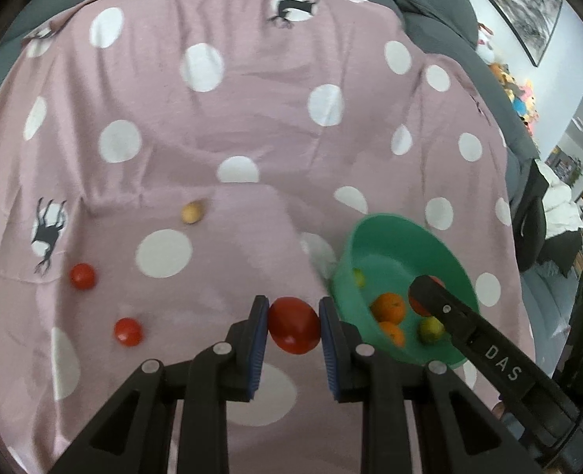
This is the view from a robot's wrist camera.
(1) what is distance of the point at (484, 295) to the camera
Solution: 35.9 cm
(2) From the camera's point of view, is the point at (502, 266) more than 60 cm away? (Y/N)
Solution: N
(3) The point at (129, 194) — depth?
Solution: 25.6 cm
